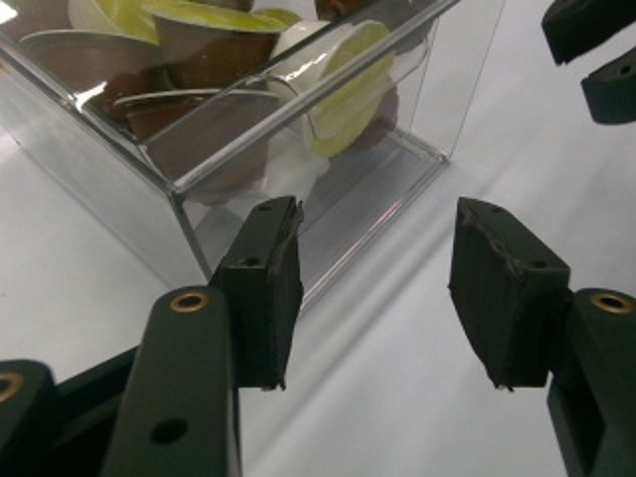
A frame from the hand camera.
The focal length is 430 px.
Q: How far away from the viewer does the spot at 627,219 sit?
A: The spot at 627,219 sits about 21.6 centimeters away.
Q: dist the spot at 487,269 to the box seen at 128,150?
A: ~8.3 centimeters
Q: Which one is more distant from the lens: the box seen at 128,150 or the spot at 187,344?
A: The farther one is the box seen at 128,150.
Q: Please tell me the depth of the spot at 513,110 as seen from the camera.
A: 26.6 centimeters, roughly.
